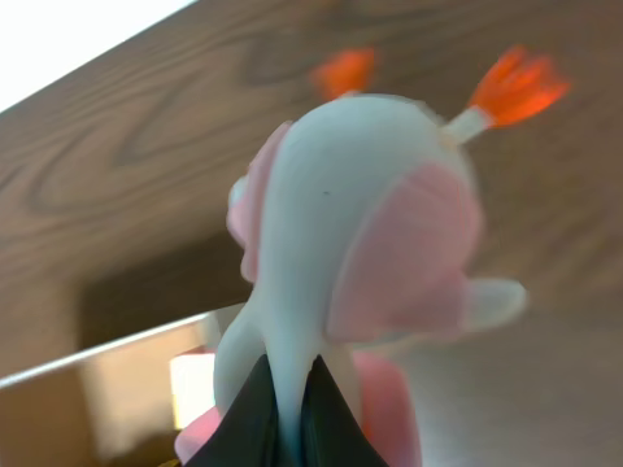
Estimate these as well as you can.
How much distance lies between the surface at (x=177, y=212) and the surface at (x=622, y=97), point to point?
[A] 74 millimeters
[B] 160 millimeters
[C] 344 millimeters
[D] 34 millimeters
Answer: C
Give me the depth of the surface at (x=622, y=97).
[A] 864 millimeters
[B] 178 millimeters
[C] 510 millimeters
[D] 301 millimeters
Answer: D
Quick one: depth of the surface at (x=229, y=284)?
[A] 719 millimeters
[B] 498 millimeters
[C] 345 millimeters
[D] 239 millimeters
Answer: C
What depth would a depth sensor at the camera report for the surface at (x=60, y=262)?
[A] 2672 millimeters
[B] 376 millimeters
[C] 1390 millimeters
[D] 724 millimeters
Answer: B
What's the camera depth reading for the surface at (x=177, y=212)?
[A] 200 millimeters
[B] 359 millimeters
Answer: B
